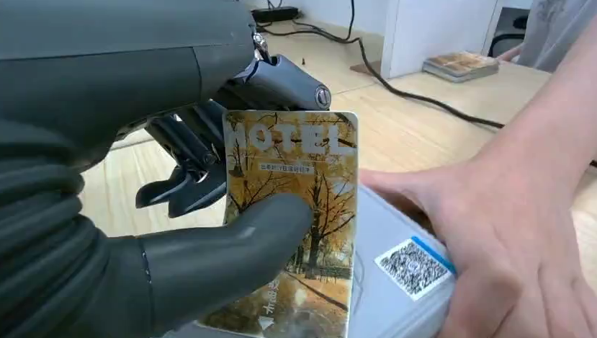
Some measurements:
From the viewpoint of this photo, the grey card reader at x=402, y=285 is 0.107 meters away.
The camera sees the spot at x=147, y=228 at a depth of 0.185 meters.
The actual distance between the spot at x=372, y=236 and the grey card reader at x=402, y=285 is close to 0.024 meters.
The camera sees the spot at x=456, y=284 at a depth of 0.106 meters.
In the depth comparison of the spot at x=368, y=207 and the spot at x=449, y=284, the closer one is the spot at x=449, y=284.
In camera coordinates, the spot at x=443, y=246 has a depth of 0.120 meters.
